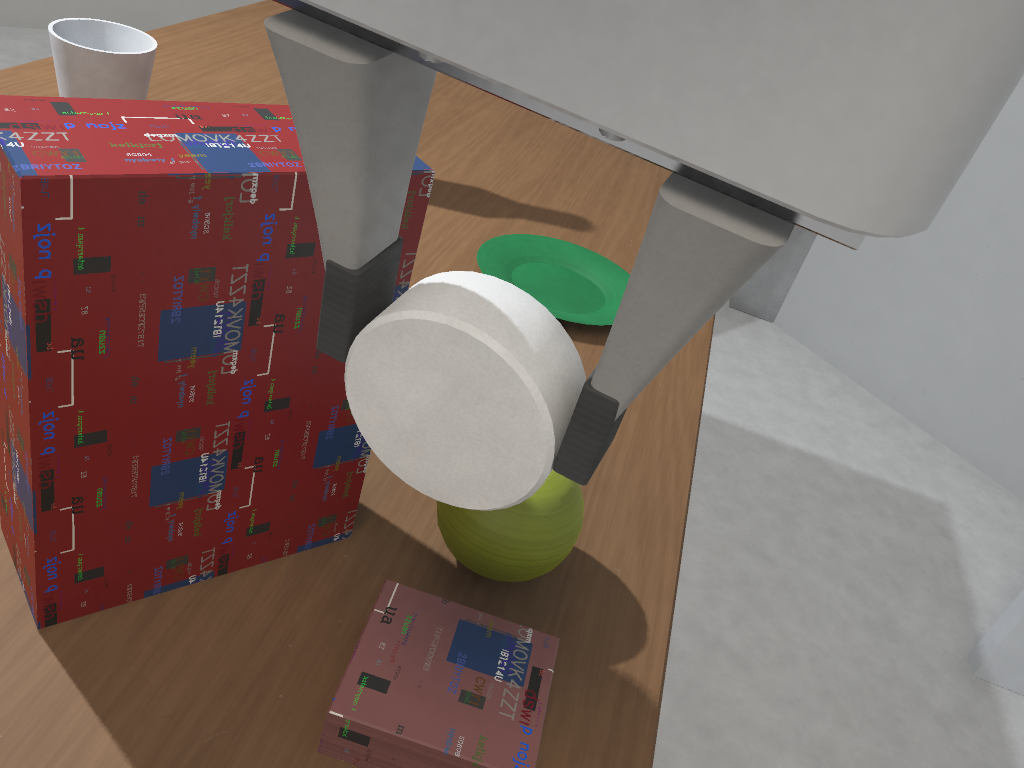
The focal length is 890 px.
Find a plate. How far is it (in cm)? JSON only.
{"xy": [557, 275], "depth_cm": 78.0}
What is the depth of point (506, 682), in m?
0.384
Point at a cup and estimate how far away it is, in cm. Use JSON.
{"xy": [101, 66], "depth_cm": 70.2}
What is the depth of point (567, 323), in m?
0.722
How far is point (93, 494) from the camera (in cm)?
35.2
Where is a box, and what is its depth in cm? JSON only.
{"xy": [440, 688], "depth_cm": 37.3}
